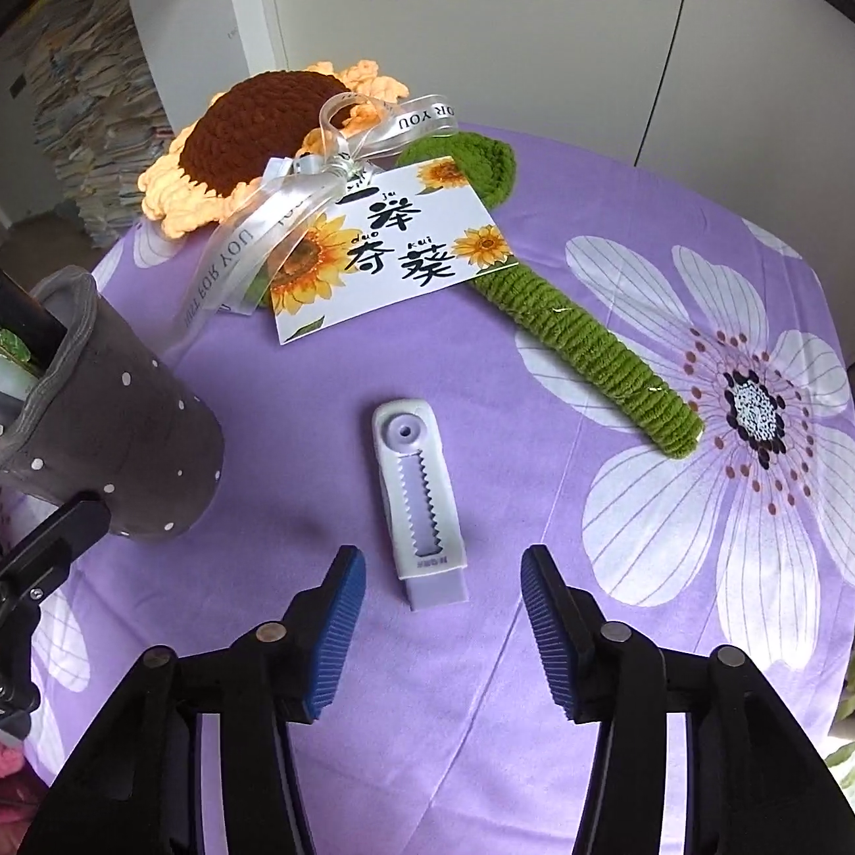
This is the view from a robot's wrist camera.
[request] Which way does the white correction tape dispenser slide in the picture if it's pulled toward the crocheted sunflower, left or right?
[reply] left
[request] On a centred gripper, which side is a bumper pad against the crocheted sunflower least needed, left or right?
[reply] right
